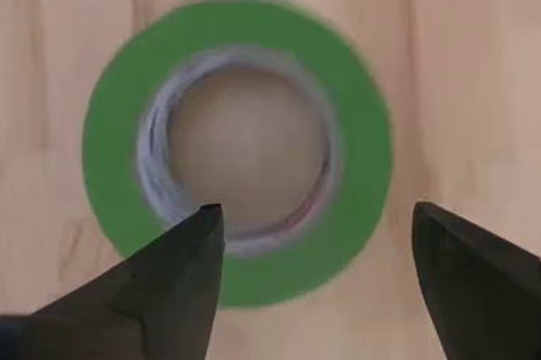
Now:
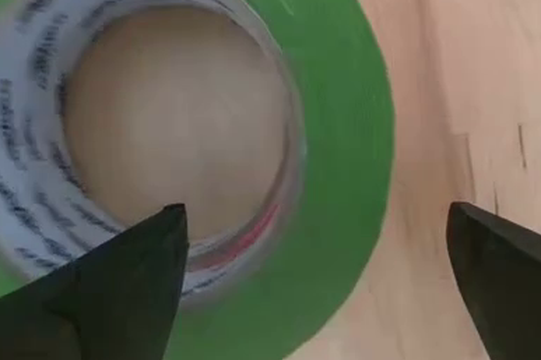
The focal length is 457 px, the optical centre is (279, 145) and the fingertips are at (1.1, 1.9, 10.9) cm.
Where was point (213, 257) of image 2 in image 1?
[272, 228]
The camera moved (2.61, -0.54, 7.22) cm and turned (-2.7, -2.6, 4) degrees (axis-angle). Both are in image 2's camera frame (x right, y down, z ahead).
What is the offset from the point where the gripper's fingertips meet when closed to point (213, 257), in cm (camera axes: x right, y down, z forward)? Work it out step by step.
Match in image 1: (272, 228)
Lens distortion: small
Corrected for the turn = (272, 228) rotated by (2.7, 2.6, -4) degrees = (298, 206)
Disparity in x = 298 - 213 = 85 px
Pixels from centre = 298 - 279 = 19 px
Depth = (focal length * move right - pixels from centre * move ahead) / disparity = (457 * 2.61 - 19 * 7.22) / 85 = (1192.77 - 137.18) / 85 = 1055.59 / 85 = 12.4 cm
Right of the camera = (x - centre x) * depth / focal length = (213 - 279) * 12.4 / 457 = -1.8 cm
Down from the camera = (y - centre y) * depth / focal length = (257 - 145) * 12.4 / 457 = 3.0 cm
Offset = (right, down, depth) - fingertips = (-1.8, 3.0, 12.4) - (1.1, 1.9, 10.9) = (-2.9, 1.1, 1.5) cm
Between the fingers? maybe
